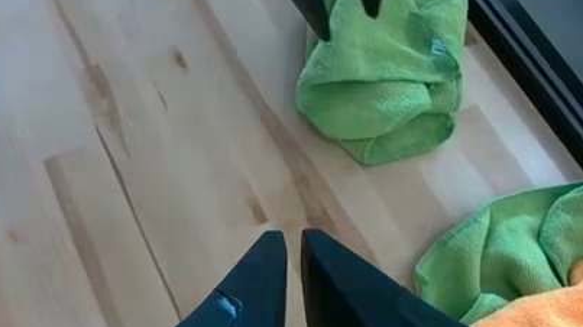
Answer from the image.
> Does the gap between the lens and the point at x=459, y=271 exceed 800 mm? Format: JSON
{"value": false}
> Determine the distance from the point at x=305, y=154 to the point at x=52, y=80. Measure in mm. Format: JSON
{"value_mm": 207}
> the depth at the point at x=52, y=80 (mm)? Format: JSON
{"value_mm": 356}
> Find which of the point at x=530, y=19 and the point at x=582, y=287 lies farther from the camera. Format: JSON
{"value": "point at x=530, y=19"}
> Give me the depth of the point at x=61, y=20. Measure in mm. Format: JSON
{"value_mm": 380}
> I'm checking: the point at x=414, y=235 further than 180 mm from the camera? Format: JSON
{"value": true}
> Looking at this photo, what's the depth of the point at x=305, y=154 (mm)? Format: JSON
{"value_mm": 375}
